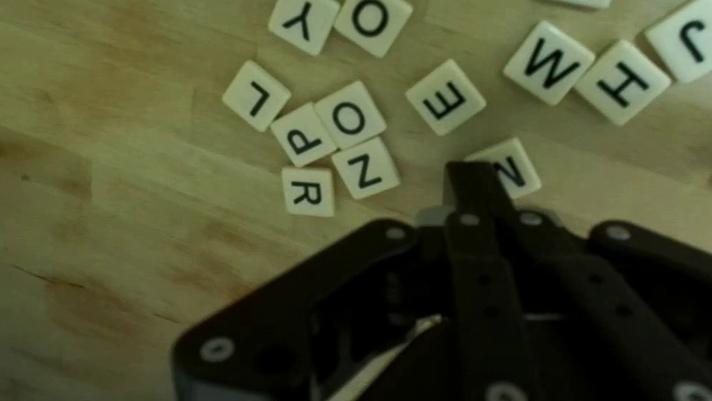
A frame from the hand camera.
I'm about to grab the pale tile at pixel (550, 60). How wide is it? 0.019 meters
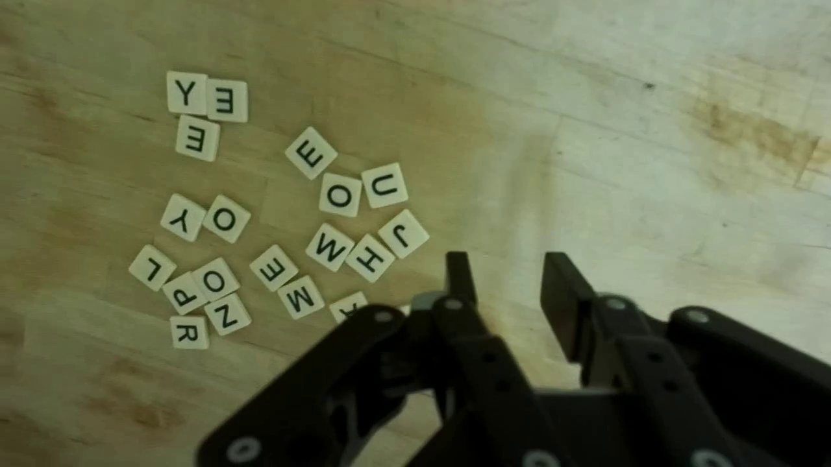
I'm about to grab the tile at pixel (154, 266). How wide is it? 0.019 meters
